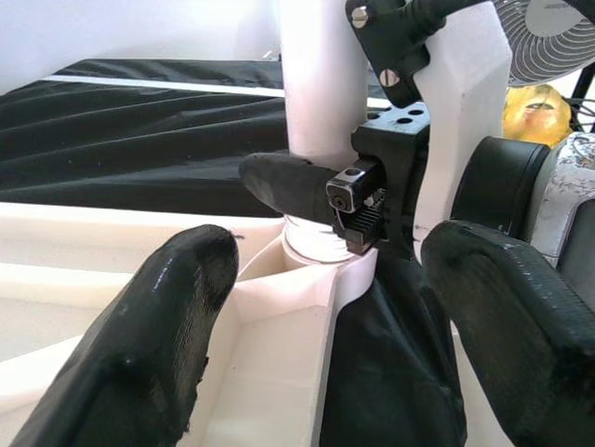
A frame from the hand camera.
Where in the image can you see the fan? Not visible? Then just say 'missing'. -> x=548, y=37
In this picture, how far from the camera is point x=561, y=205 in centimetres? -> 9.7 centimeters
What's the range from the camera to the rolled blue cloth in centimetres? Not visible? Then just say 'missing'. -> missing
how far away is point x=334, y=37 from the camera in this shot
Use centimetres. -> 12.9 centimeters
